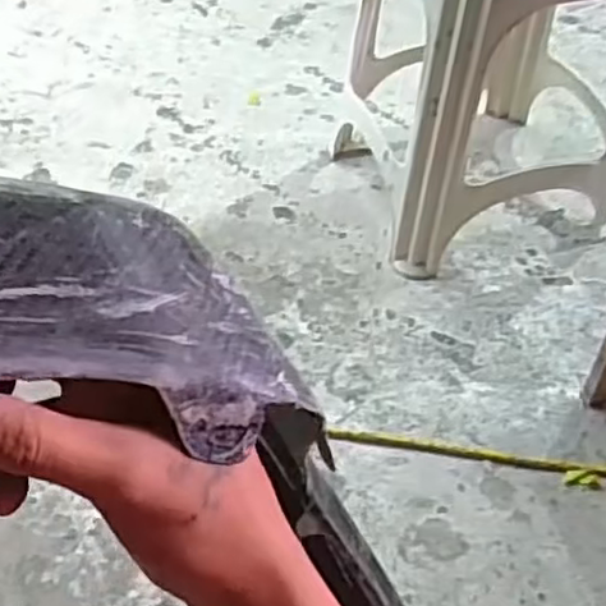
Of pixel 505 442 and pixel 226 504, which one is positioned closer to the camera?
pixel 226 504

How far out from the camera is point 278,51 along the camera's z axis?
1754 mm

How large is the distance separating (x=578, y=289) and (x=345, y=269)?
0.342 metres

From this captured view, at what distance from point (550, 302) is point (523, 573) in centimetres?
44.4

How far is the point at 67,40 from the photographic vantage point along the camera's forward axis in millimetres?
1775

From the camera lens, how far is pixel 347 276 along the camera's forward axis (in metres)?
1.297

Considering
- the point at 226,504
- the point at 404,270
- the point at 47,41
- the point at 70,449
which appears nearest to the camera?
the point at 70,449

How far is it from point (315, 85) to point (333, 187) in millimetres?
318

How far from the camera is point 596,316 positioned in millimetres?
1249

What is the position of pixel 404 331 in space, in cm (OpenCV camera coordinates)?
(14.2, 4.1, 122.1)

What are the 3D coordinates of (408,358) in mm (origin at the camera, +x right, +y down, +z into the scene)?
(144, 77, 1188)

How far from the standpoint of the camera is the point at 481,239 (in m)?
1.379

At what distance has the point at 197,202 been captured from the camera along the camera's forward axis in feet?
4.622

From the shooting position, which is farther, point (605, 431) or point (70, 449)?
point (605, 431)

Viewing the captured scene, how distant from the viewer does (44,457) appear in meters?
0.242

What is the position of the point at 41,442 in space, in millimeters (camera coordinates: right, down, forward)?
(-76, 41, 242)

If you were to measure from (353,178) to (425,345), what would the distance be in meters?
0.374

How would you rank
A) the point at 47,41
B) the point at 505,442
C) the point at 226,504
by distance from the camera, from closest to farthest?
the point at 226,504 → the point at 505,442 → the point at 47,41

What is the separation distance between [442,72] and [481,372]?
398 mm

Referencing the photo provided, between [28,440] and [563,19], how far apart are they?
1.889 metres

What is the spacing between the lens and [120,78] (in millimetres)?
1682

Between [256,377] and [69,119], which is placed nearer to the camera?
[256,377]

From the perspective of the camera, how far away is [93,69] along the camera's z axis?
5.585 feet
